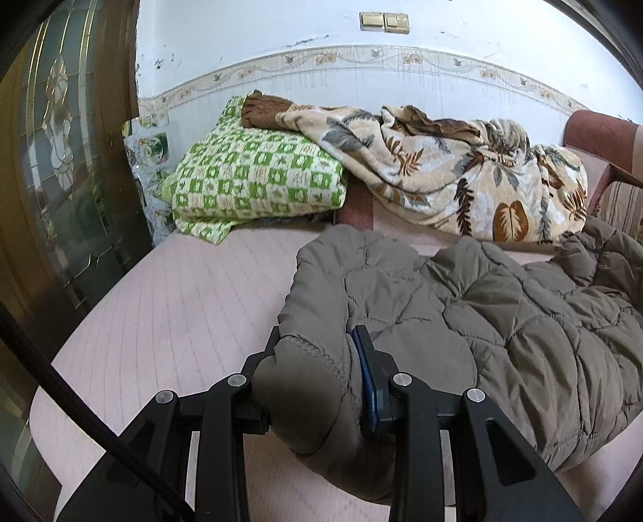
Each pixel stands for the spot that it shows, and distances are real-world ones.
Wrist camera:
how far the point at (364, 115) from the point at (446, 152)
263 mm
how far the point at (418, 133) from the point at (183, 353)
791 mm
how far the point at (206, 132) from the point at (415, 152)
796 mm
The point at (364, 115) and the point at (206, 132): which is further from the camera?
The point at (206, 132)
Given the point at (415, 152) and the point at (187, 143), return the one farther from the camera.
The point at (187, 143)
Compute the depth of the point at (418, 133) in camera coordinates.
619 mm
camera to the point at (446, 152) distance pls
542 mm
